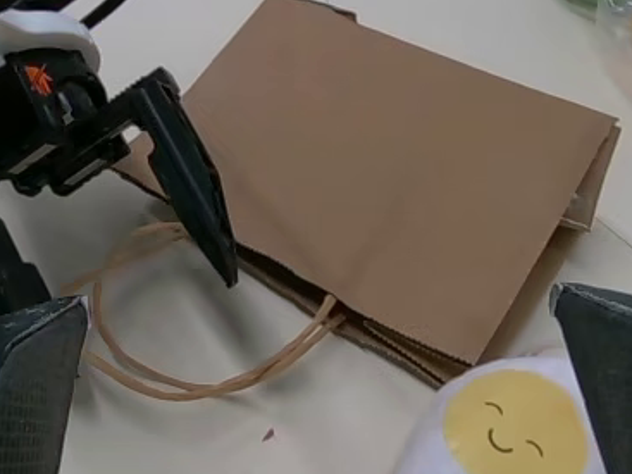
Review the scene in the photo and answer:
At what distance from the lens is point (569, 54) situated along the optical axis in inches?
19.54

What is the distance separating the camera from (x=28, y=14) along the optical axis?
0.221 m

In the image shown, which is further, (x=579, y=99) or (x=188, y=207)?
(x=579, y=99)

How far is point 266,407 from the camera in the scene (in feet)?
0.896

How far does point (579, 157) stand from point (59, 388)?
0.298 meters

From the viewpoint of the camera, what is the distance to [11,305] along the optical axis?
240 mm

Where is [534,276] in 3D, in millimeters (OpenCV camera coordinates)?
(105, 19, 338)

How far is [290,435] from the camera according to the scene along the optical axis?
0.265 metres

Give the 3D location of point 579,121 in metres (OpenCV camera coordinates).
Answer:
(0.129, -0.057, 0.345)

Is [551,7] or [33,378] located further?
[551,7]

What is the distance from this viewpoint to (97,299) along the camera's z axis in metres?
0.299

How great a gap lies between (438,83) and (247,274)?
0.142 m

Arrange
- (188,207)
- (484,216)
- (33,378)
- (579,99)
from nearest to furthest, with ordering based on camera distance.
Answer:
(33,378), (188,207), (484,216), (579,99)

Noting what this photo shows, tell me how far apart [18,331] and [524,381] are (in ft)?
0.649

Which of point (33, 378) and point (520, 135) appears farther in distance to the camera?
point (520, 135)

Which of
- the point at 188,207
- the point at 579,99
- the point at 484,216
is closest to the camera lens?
the point at 188,207

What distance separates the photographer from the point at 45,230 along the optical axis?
33.0 cm

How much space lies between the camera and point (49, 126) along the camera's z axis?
21.6cm

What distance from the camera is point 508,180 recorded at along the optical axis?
0.327m

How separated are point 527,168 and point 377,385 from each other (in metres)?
0.128

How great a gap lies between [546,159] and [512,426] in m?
0.152

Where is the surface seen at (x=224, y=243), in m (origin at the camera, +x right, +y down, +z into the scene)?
(-0.032, 0.003, 0.236)
